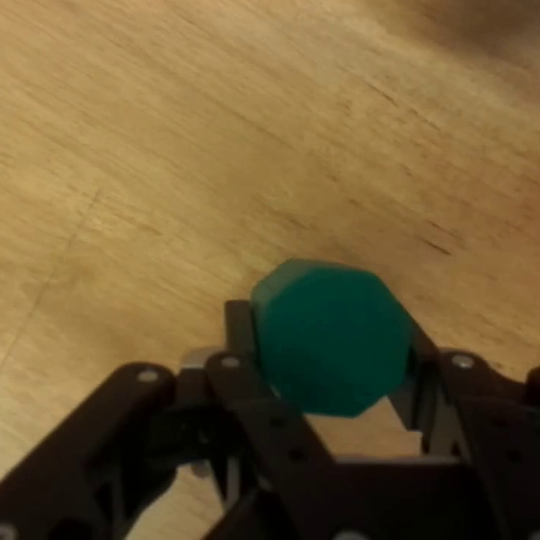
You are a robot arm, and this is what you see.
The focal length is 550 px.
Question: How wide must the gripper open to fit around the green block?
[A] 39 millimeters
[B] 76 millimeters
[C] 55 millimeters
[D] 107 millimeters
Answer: [A]

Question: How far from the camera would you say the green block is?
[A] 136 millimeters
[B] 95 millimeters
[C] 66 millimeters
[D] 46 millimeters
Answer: [A]

